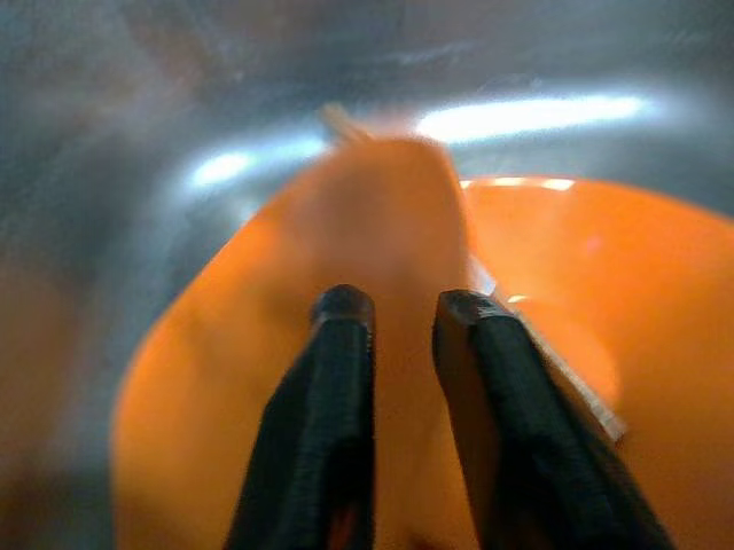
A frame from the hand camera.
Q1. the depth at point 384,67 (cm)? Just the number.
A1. 29.5

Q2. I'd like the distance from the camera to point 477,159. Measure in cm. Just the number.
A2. 30.3

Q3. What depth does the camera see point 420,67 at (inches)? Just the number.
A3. 11.6

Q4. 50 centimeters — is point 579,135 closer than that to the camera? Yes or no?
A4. Yes.

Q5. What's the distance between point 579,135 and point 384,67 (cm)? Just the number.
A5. 13.3

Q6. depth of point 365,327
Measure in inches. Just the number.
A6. 3.1

